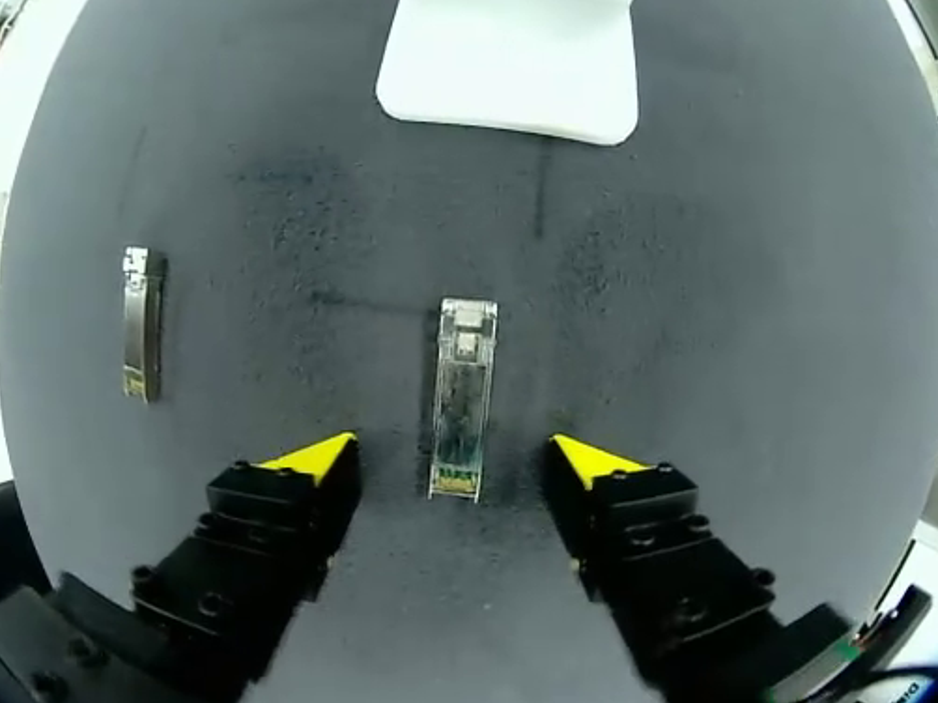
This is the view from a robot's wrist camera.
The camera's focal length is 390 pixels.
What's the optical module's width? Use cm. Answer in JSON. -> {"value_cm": 1.5}
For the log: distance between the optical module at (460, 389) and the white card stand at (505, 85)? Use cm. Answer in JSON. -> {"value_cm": 8.9}
